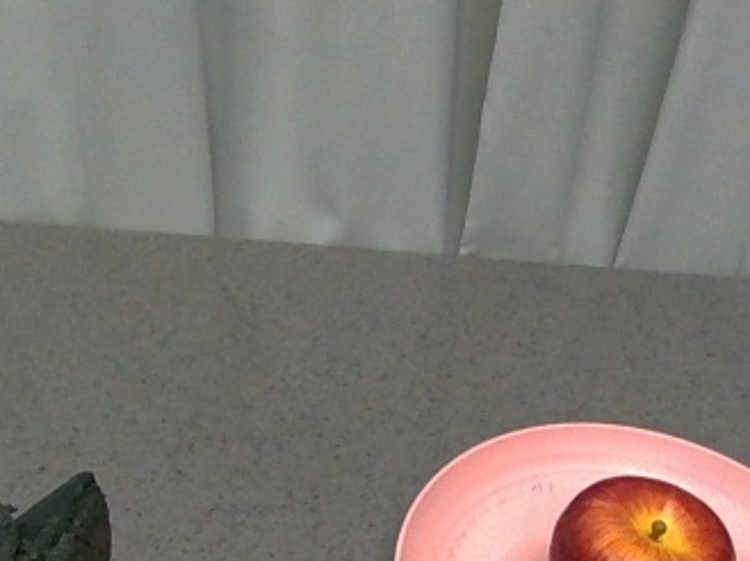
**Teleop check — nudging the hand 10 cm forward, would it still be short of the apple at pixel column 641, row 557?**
yes

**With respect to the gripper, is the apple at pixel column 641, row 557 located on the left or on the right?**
Looks like right.

